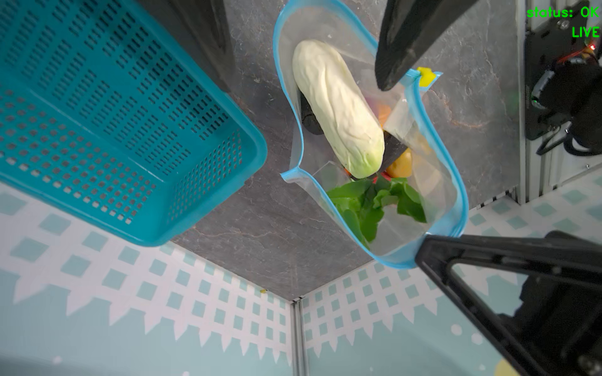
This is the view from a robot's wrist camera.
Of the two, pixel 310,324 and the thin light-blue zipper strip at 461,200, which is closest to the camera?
The thin light-blue zipper strip at 461,200 is closest.
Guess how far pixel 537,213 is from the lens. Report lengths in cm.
51 cm or so.
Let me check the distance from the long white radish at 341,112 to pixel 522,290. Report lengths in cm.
Around 16 cm, point to point.
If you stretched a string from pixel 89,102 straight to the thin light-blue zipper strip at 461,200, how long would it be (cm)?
Estimated: 44 cm.
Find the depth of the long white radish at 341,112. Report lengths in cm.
Somewhere near 18 cm.
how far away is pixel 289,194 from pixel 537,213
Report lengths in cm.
That's roughly 60 cm.
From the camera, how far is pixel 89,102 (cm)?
Looks like 29 cm.
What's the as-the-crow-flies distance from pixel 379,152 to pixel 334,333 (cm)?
Estimated: 64 cm.
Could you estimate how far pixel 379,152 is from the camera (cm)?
It's about 19 cm away.
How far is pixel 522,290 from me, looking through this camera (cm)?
Roughly 11 cm.
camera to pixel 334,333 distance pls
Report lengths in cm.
Approximately 65 cm.
